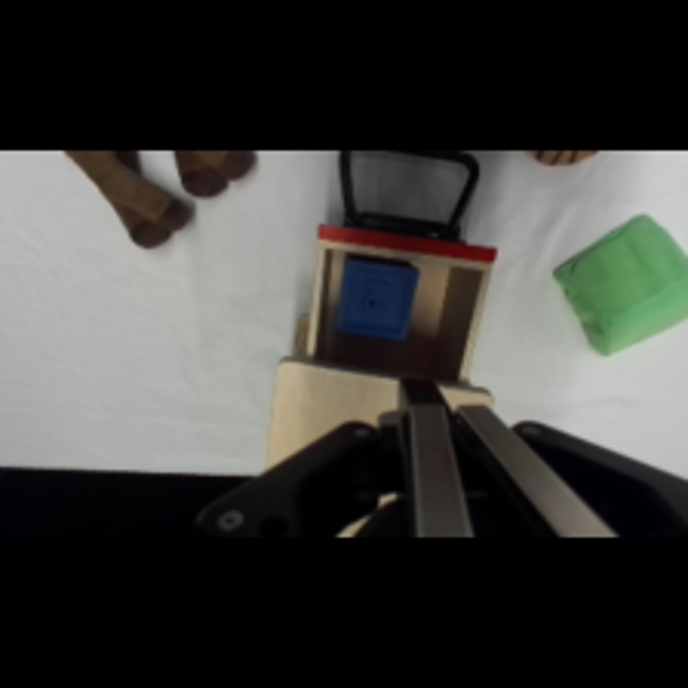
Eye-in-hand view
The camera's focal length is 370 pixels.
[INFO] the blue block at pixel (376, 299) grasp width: 2.2 in
